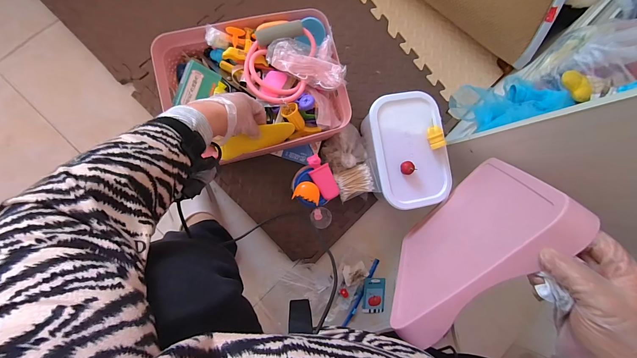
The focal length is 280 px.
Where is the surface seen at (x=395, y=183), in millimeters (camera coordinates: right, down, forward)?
(169, 11, 610)

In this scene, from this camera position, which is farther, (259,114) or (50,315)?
(259,114)

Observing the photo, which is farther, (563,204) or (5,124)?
(5,124)

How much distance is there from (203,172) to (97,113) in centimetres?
47.5

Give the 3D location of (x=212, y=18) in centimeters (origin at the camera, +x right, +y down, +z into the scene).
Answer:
(-26.0, -39.4, 68.4)

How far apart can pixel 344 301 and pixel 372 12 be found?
76.7 centimetres

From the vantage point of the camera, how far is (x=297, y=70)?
1.834ft

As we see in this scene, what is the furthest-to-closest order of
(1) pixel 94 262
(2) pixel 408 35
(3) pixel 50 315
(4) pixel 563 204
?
(2) pixel 408 35 > (4) pixel 563 204 > (1) pixel 94 262 > (3) pixel 50 315

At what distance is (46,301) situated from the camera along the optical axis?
15.6cm

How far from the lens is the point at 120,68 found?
25.41 inches

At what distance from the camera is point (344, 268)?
723 millimetres

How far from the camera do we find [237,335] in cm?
19.3

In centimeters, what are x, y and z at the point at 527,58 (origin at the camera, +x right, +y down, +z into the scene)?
(55.7, -32.3, 74.5)

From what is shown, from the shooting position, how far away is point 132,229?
25.1 centimetres

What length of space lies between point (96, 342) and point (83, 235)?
9.3 cm

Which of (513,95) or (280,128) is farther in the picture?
(513,95)

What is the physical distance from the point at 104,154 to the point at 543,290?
455 mm

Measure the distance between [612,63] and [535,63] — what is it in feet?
0.453

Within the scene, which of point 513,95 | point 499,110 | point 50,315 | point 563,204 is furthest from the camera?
point 513,95

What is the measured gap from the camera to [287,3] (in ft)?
2.358

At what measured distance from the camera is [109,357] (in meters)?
0.145

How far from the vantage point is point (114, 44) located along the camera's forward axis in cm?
64.9

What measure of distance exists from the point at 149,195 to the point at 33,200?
85mm
